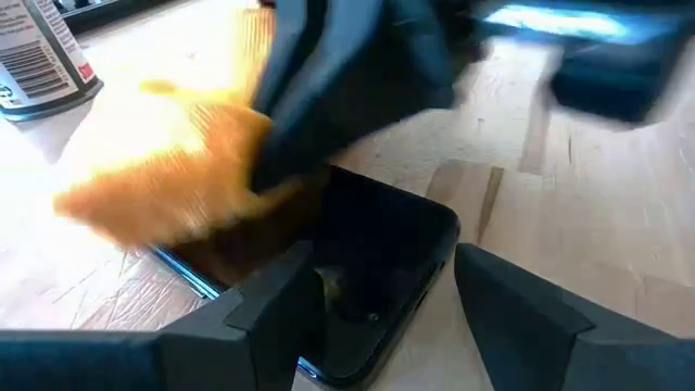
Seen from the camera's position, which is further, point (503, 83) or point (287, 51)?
point (503, 83)

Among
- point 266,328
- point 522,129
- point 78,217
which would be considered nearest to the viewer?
point 266,328

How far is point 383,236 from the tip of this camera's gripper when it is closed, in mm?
23

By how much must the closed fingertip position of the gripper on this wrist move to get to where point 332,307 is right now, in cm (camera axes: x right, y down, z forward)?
(-1.6, 1.6, 0.4)

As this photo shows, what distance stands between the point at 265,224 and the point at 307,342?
5.2 centimetres

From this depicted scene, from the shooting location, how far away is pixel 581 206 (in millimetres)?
133

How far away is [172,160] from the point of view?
4.05 inches

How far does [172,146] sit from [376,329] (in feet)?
0.269

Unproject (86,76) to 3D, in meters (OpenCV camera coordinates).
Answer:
(-0.166, -0.077, 0.219)

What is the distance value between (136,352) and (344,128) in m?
0.095

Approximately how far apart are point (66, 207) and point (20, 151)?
0.153 metres

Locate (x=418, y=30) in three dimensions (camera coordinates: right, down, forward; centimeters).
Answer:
(2.2, -5.3, 11.0)

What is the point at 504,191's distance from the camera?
0.143 meters

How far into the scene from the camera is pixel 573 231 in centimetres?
12.6

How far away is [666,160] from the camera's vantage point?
14.7 centimetres

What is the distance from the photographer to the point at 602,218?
12.9 centimetres

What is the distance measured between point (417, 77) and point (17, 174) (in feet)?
0.709

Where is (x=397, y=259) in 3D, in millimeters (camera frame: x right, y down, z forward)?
(17, 21, 124)

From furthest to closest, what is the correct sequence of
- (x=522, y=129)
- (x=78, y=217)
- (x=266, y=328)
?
(x=522, y=129) > (x=78, y=217) > (x=266, y=328)

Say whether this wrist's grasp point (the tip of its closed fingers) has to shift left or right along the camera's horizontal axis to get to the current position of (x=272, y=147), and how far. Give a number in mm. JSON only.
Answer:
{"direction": "left", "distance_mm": 35}

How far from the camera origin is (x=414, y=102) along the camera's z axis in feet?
0.405

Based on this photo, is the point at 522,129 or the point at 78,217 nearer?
the point at 78,217

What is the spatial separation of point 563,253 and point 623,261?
0.74 inches

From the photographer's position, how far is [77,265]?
138mm

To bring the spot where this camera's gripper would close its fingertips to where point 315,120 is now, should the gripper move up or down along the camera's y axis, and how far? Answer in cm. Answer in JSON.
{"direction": "up", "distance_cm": 4.4}

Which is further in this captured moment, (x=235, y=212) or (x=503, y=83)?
(x=503, y=83)

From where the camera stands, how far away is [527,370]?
7.0 cm
